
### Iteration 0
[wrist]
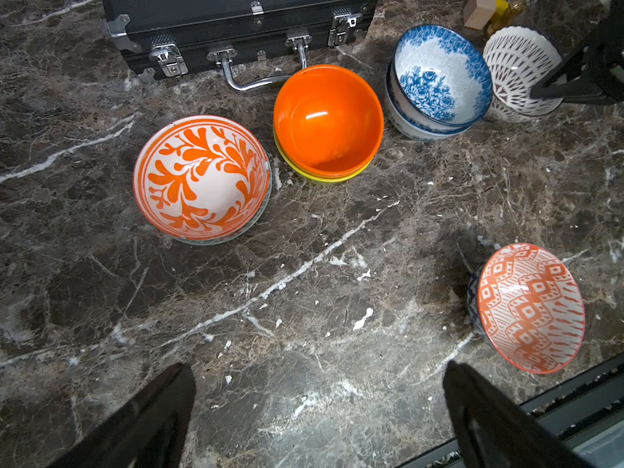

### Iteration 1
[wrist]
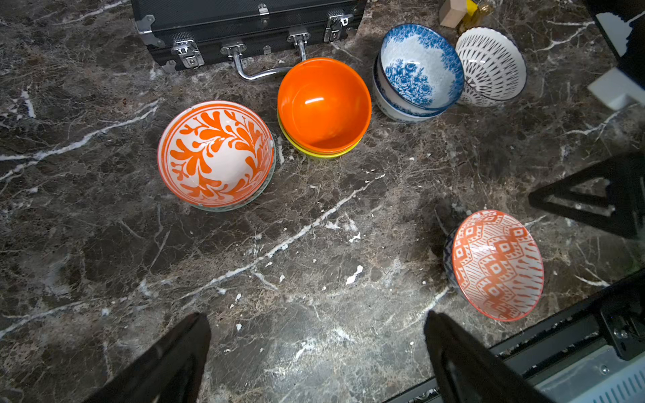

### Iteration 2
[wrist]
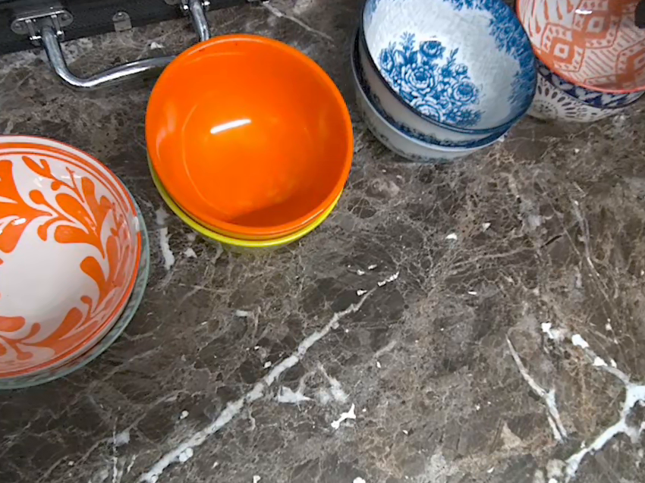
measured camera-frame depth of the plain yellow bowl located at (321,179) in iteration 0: 26 centimeters.
